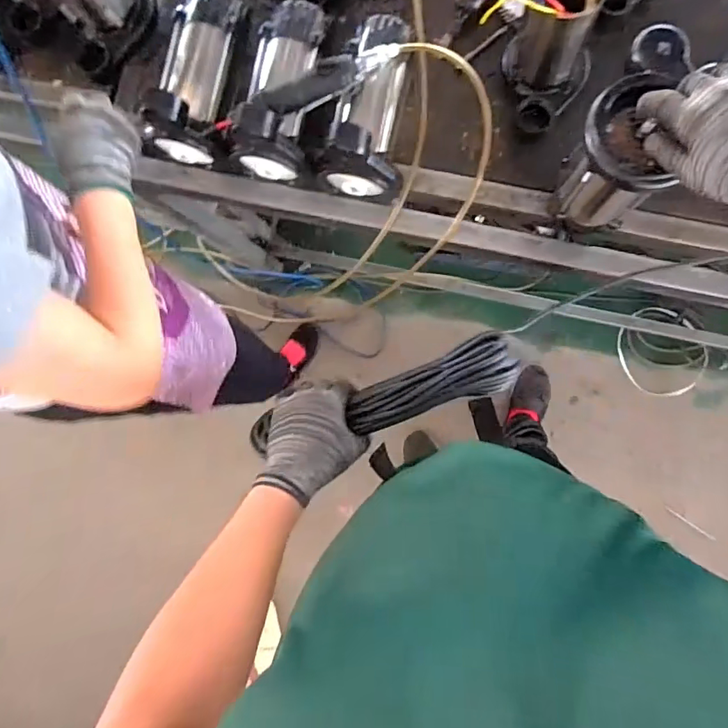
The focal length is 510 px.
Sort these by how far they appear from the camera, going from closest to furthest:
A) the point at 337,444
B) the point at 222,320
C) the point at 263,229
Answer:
1. the point at 337,444
2. the point at 222,320
3. the point at 263,229

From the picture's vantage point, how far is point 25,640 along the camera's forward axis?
5.521 ft

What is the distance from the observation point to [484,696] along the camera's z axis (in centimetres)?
25.9

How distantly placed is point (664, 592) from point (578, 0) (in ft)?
2.169

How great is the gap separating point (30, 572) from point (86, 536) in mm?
173

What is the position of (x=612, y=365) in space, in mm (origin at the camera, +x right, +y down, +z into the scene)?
(730, 0, 1456)

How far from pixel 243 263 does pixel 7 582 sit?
122.7 centimetres

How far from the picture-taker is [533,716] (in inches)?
9.32

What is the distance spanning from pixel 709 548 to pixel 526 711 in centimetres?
145.5

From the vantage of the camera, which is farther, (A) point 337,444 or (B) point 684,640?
(A) point 337,444

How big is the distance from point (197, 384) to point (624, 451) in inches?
46.69

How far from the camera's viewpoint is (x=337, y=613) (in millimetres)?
360

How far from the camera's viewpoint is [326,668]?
0.315m

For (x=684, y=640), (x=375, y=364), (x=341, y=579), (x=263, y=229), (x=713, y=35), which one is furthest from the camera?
(x=375, y=364)

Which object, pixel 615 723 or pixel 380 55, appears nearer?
pixel 615 723

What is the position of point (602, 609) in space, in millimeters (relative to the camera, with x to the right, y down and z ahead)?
(135, 136, 290)

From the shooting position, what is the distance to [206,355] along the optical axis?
963mm

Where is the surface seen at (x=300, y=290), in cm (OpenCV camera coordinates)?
(-18.6, -22.7, 153.9)

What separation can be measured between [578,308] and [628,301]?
0.542 ft

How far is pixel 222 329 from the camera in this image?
3.373 feet

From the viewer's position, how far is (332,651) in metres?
0.327

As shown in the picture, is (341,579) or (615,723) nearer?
(615,723)

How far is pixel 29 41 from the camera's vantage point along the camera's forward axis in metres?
0.789
